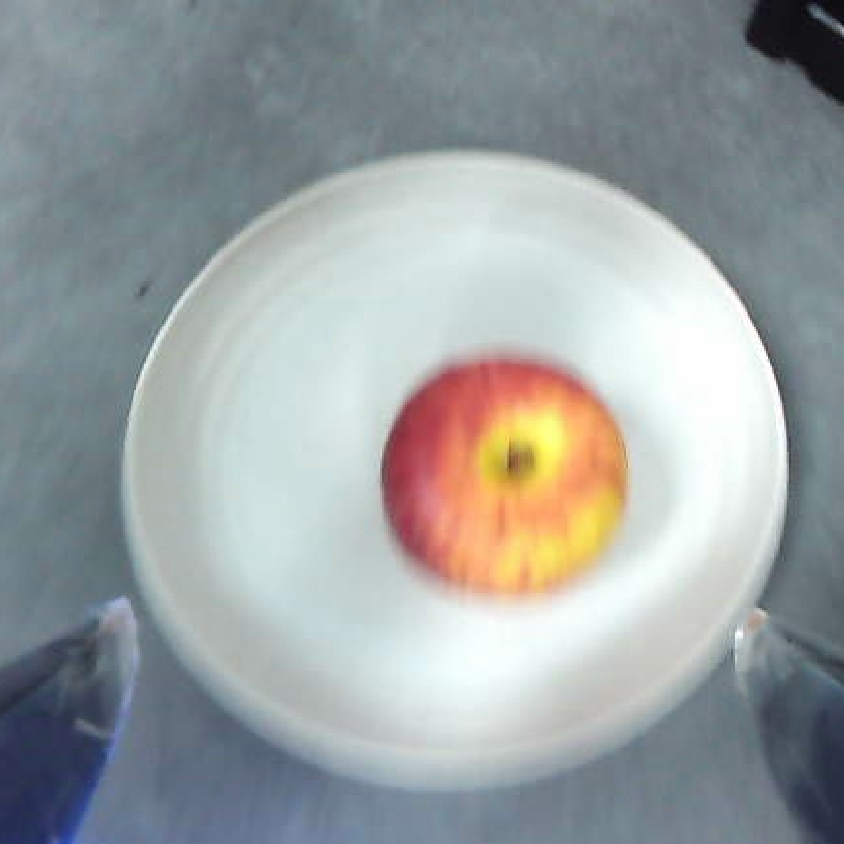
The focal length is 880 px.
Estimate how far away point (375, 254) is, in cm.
31.1
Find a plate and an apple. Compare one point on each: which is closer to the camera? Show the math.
Plate: at (408, 264), depth ≈ 31.2 cm
Apple: at (501, 453), depth ≈ 22.2 cm
Depths: 22.2 < 31.2
Closer: apple
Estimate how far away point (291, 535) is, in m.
0.287
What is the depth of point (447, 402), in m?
0.225
